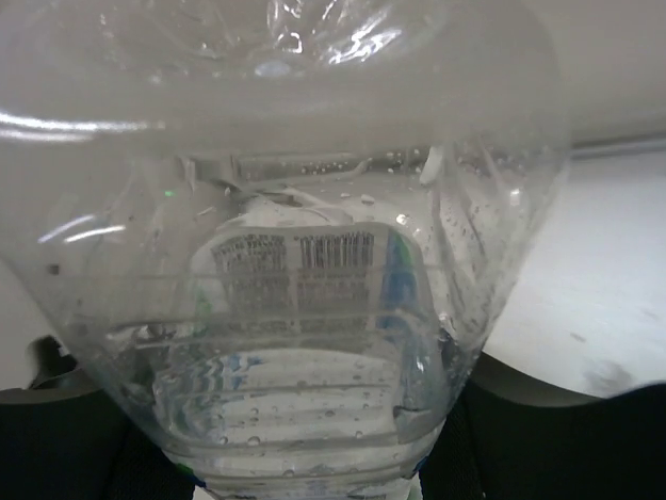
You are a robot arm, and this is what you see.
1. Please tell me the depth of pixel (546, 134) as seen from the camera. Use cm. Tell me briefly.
About 53.7 centimetres.
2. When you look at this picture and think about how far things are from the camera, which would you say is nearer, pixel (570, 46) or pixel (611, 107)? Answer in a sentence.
Pixel (570, 46) sits closer.
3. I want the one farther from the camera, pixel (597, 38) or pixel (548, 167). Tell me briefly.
Pixel (548, 167), by depth.
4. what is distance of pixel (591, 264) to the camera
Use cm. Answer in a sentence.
The depth is 48.4 centimetres.
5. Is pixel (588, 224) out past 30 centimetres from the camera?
yes
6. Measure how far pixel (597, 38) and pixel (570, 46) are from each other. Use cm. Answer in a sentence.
I get 2.1 centimetres.
